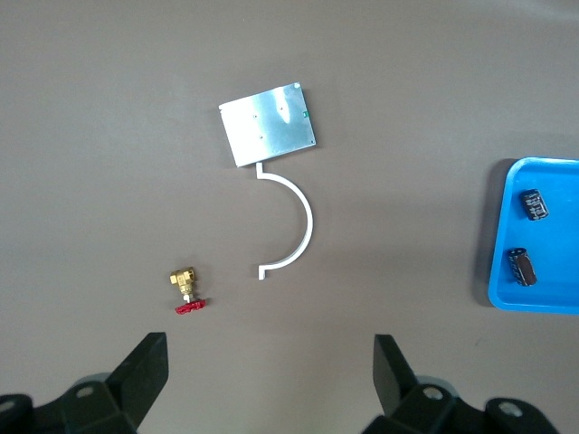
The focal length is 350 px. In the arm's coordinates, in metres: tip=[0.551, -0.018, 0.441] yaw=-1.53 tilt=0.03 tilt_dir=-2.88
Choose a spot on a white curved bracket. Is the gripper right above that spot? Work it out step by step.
White curved bracket: at (262, 175)
Spot straight below the gripper: (284, 225)
Offset right in the image ≈ -0.034 m
Offset up in the image ≈ 0.086 m
Image right, in the arm's axes = (cos(yaw), sin(yaw)) = (cos(-1.53), sin(-1.53)) = (0.041, -0.999)
Image up, in the arm's axes = (-sin(yaw), cos(yaw)) = (0.999, 0.041)
Move = offset right × image right + offset up × image up = -0.034 × (0.041, -0.999) + 0.086 × (0.999, 0.041) = (0.085, 0.037) m
Target = tip + move = (0.551, -0.018) + (0.085, 0.037) = (0.636, 0.019) m
Length of the move = √(0.085² + 0.037²) = 0.093 m
Lined up (within 0.02 m)? 0.093 ≥ 0.02, so no
